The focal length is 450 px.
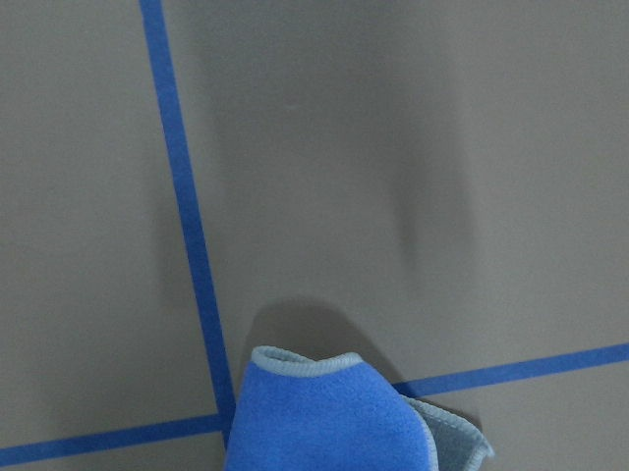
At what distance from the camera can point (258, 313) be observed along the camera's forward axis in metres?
0.234

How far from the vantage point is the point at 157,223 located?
8.86 inches

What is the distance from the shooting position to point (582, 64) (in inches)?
8.82

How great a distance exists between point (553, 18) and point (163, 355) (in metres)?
0.257

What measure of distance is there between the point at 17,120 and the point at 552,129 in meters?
0.261

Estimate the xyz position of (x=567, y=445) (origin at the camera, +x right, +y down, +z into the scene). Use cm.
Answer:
(14.0, 11.8, 25.2)

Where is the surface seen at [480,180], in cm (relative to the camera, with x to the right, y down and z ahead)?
(8.3, -2.7, 23.0)

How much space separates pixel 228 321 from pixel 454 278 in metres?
0.119

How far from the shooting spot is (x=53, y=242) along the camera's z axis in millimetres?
224

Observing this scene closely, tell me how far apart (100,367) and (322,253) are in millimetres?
129

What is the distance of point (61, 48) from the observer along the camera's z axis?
0.695ft

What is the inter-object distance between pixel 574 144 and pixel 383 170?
0.098 m

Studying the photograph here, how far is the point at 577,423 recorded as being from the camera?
0.251m

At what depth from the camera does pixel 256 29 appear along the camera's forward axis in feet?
0.705

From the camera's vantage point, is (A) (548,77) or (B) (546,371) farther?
(B) (546,371)

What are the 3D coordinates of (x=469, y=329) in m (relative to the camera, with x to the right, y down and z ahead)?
(0.081, 0.050, 0.240)

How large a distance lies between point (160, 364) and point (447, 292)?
0.153m

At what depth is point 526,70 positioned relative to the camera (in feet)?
0.733

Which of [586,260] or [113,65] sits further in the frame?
[586,260]

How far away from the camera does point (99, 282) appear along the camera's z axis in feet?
0.747
